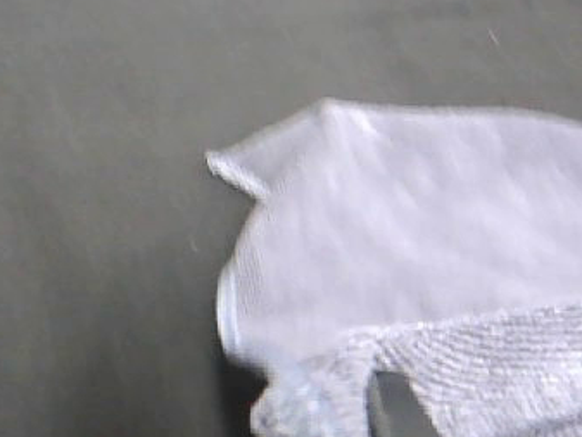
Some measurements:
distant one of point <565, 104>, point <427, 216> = point <565, 104>
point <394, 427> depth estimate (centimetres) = 10
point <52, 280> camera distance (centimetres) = 29
